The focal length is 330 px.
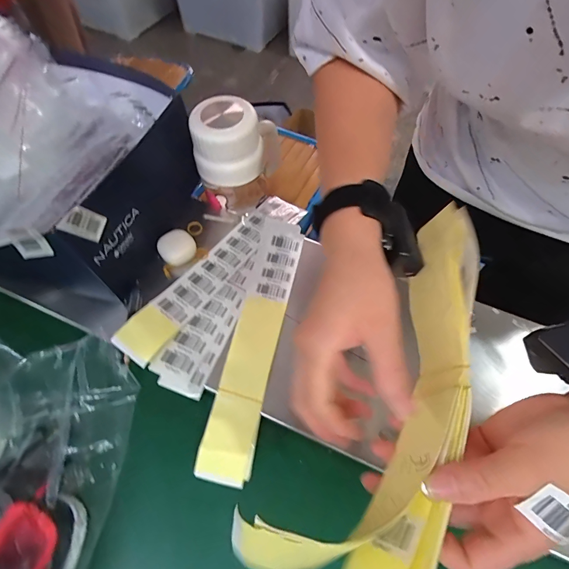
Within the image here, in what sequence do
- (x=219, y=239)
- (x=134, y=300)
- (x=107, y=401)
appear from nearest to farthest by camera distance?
(x=107, y=401) → (x=134, y=300) → (x=219, y=239)

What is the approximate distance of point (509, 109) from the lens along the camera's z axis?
0.239 meters

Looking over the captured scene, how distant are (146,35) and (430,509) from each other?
212.5 centimetres

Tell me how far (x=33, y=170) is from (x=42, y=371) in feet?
0.797

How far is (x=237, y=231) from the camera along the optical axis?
477 millimetres

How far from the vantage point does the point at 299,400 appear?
23.4 centimetres

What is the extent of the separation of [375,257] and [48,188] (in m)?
0.396

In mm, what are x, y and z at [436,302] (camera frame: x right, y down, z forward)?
(129, 15, 282)

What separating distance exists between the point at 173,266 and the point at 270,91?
1.630 metres

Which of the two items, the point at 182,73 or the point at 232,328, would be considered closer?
the point at 232,328

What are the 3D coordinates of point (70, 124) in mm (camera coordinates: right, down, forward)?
(-300, -225, 467)

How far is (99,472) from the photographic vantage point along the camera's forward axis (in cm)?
33.7

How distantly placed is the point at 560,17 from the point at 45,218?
480mm

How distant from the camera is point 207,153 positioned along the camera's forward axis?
0.420m

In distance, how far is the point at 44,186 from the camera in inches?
15.78

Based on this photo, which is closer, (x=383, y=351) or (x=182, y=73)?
(x=383, y=351)

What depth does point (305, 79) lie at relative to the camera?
159.1 centimetres

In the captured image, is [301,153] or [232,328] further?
[301,153]

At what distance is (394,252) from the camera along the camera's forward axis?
11.39 inches

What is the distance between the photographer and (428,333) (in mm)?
274

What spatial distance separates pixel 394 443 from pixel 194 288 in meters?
0.289

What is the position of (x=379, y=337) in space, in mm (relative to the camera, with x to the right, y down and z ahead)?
(62, 35, 218)

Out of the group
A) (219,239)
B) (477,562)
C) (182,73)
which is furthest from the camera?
(182,73)
